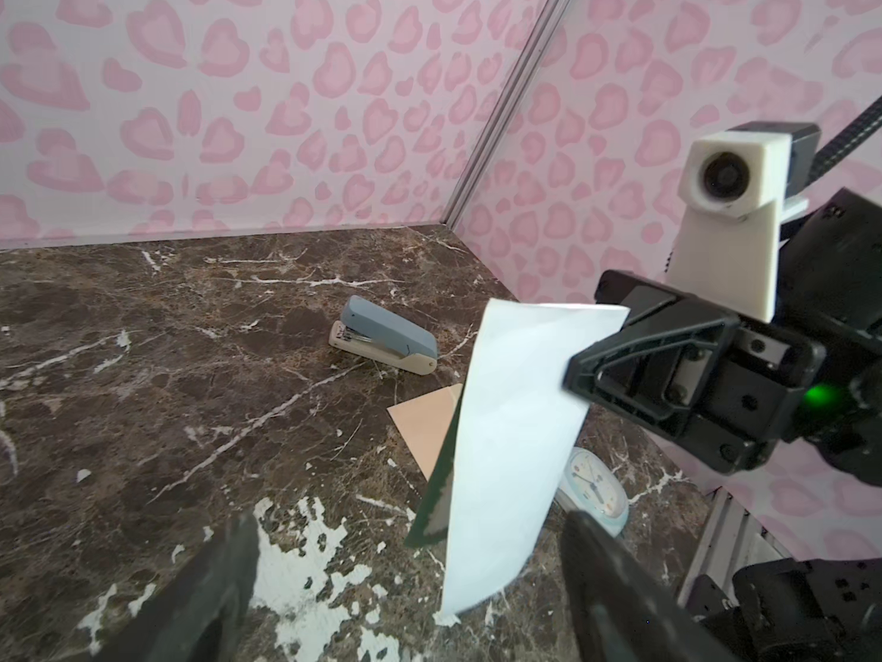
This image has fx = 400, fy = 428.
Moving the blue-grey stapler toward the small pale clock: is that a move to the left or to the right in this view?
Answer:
Right.
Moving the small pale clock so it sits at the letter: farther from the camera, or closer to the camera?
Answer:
Closer.
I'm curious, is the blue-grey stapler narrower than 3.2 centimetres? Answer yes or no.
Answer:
No.
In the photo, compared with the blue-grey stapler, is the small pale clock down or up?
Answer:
Down.
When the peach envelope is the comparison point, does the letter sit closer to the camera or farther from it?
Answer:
Closer.
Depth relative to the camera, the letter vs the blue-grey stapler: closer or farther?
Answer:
Closer.
